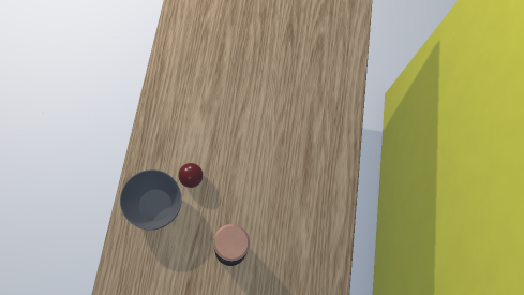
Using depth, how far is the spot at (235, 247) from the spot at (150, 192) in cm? 24.9
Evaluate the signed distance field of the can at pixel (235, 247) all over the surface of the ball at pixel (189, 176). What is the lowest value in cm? 11.7
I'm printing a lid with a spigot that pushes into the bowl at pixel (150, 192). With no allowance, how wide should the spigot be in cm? 12.0
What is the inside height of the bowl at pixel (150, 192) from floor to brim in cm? 5.6
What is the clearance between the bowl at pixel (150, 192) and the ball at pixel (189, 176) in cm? 1.5
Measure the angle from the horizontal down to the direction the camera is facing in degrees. 68
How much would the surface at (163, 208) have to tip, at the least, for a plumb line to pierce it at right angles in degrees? 1
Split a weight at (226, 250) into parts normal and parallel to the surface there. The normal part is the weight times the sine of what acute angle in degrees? 88
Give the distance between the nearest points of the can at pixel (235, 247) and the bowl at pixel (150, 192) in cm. 9.1
